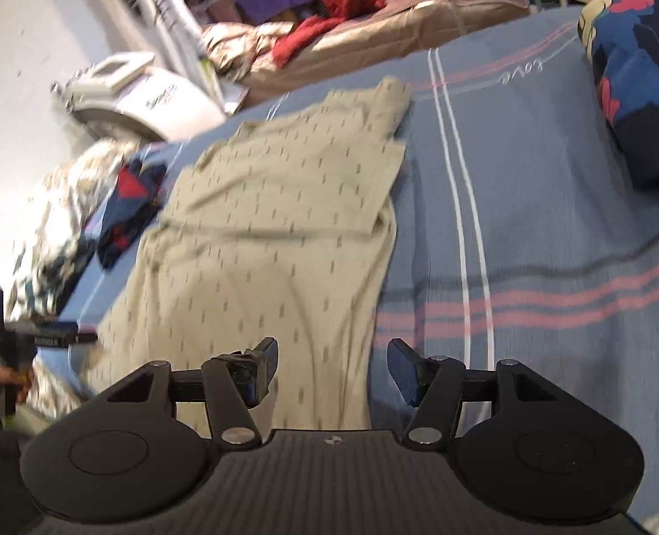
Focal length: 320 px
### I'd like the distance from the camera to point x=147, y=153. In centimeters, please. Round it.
84 centimeters.

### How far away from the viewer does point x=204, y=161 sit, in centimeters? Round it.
47 centimeters.

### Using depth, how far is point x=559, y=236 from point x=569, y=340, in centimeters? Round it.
7 centimeters.

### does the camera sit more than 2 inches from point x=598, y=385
Yep.

